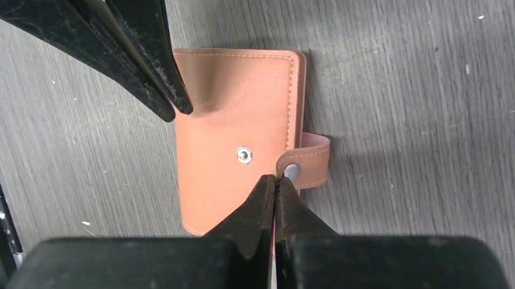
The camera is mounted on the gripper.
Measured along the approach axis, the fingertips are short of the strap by 14 millimetres.
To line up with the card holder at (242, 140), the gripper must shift left.
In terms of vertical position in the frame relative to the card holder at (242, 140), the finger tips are further down.
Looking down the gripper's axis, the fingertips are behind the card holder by 28 millimetres.
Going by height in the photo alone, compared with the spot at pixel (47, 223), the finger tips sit higher.
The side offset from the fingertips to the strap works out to 17 millimetres to the right.
